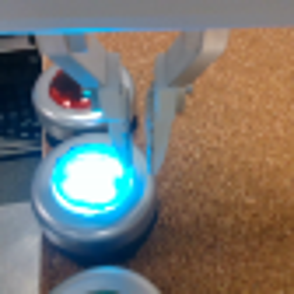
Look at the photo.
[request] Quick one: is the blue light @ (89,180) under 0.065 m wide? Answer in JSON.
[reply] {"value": true}
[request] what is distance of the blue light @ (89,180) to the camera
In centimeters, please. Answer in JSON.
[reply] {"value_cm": 19.3}
